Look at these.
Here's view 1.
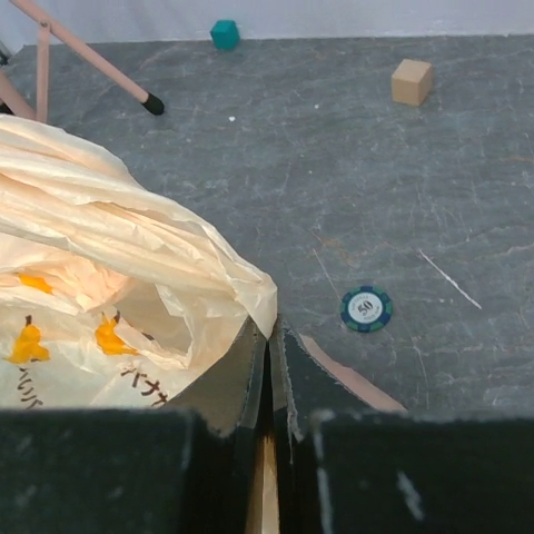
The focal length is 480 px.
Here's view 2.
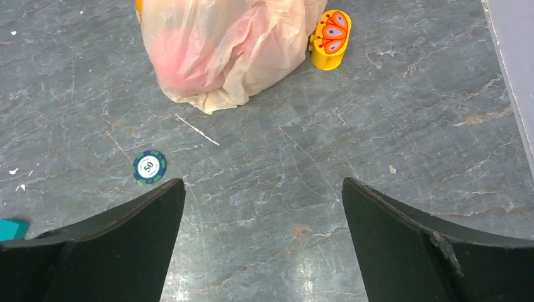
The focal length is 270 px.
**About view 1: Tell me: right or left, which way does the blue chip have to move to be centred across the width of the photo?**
Left

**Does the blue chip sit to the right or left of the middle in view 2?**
Left

